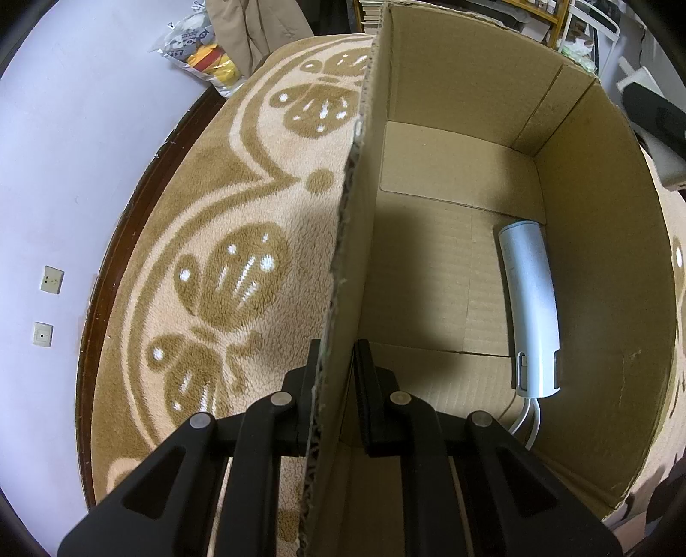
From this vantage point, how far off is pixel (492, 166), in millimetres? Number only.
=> 164
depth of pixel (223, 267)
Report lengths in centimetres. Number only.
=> 19.4
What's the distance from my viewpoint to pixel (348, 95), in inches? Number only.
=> 8.8
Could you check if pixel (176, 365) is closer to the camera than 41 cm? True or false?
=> True
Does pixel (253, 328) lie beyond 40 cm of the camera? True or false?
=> False
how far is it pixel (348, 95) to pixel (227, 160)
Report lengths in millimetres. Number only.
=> 139
